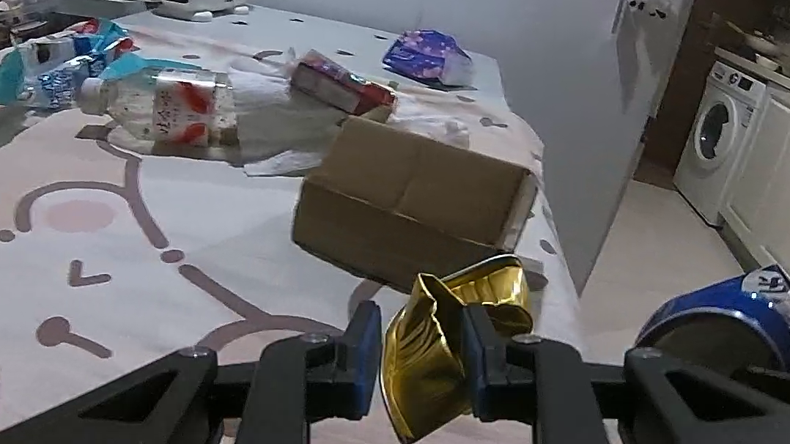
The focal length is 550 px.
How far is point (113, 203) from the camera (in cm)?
33.0
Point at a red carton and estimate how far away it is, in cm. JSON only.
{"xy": [344, 86], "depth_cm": 44.1}
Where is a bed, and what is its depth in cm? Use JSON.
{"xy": [58, 240], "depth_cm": 27.6}
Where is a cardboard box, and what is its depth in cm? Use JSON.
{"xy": [417, 204], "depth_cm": 31.7}
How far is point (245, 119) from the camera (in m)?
0.42
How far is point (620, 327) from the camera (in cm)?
168.7
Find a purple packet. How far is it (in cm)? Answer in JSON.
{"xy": [428, 53], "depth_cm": 81.7}
